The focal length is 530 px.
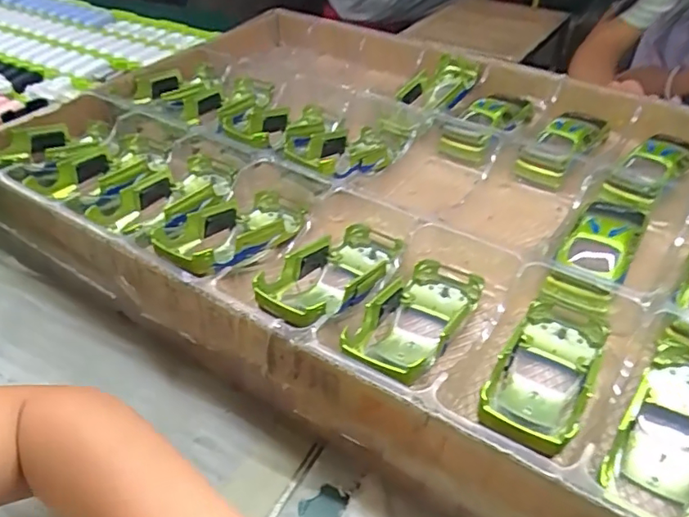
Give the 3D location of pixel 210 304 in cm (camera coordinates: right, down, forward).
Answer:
(-8.5, 3.1, 33.8)

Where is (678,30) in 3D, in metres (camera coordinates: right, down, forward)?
(0.567, -0.378, 0.955)

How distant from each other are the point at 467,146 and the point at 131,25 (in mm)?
711

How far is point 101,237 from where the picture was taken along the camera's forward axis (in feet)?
1.281

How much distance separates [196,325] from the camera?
1.193ft

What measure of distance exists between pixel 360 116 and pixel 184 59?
256 millimetres

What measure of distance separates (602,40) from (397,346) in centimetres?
63.9

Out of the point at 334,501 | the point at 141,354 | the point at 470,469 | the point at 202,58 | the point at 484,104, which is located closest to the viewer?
the point at 470,469

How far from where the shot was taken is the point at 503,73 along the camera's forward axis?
0.612m

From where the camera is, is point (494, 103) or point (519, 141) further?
point (494, 103)

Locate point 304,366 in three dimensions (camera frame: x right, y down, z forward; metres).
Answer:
(-0.023, 0.064, 0.305)

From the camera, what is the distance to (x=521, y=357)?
13.61 inches

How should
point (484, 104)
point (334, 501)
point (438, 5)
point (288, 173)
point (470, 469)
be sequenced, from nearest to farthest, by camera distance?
point (470, 469), point (334, 501), point (288, 173), point (484, 104), point (438, 5)

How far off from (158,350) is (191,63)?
395 mm

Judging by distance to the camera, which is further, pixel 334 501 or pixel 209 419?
pixel 209 419

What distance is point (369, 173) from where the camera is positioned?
1.652ft

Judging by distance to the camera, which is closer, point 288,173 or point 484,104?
point 288,173

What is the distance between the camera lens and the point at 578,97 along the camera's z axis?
0.567 metres

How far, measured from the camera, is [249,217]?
0.460 meters

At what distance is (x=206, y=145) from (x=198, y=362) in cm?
22.7

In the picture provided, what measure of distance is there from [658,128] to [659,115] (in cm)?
1.3

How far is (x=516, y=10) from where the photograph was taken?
208.9 cm

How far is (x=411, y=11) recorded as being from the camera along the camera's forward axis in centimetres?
211.2
